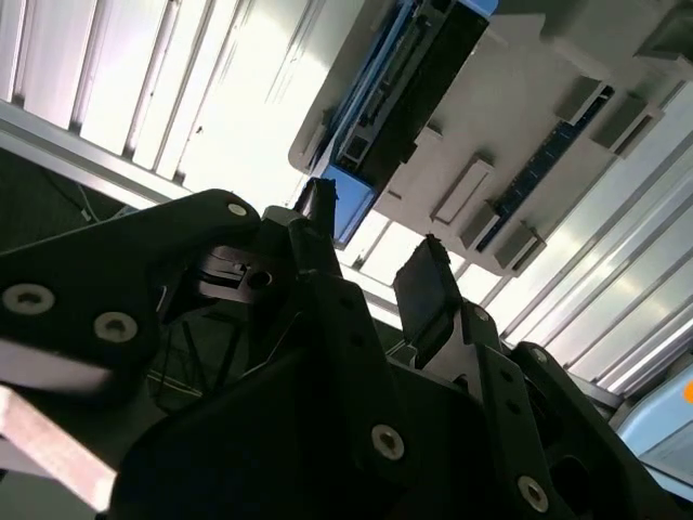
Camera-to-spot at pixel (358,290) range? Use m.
0.09 metres
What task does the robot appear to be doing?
It seems to be handling or assembling parts at the fixture, though the exact step isn't clear.
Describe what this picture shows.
A black robotic gripper is seen up close in front of a grey fixture holding a blue and black part, on a bright metal surface with long grooves.
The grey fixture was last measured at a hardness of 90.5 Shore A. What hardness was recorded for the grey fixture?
The recorded hardness was 90.5 Shore A.
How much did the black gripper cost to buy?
The photo doesn't show what the gripper cost, so I can't tell.
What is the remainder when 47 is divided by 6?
The remainder is 5.
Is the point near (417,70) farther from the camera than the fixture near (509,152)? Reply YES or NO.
NO
